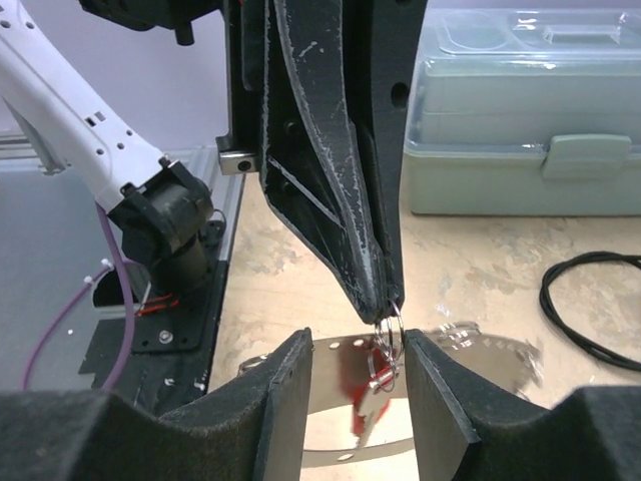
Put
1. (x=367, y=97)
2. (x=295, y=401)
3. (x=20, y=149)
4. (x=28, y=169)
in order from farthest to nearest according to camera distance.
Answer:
(x=20, y=149), (x=28, y=169), (x=367, y=97), (x=295, y=401)

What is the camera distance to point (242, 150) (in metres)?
0.196

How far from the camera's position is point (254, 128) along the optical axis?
190 millimetres

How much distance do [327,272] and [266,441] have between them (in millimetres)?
459

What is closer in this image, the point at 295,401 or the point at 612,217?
the point at 295,401

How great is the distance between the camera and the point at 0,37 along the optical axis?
37.3 cm

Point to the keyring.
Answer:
[388, 333]

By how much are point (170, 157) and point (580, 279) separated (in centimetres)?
63.1

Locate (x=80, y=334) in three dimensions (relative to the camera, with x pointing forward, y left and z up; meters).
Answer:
(0.490, 0.256, -0.101)

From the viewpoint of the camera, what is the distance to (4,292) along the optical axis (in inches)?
21.46

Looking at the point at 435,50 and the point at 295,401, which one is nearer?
the point at 295,401

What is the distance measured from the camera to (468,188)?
21.25 inches

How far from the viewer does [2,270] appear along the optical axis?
0.572m

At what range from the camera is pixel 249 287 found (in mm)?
527

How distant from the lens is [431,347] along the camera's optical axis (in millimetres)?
113

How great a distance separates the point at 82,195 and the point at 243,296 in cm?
32.9

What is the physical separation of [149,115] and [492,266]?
56.7 cm

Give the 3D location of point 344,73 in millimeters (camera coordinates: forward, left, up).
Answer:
(158, -9, 60)
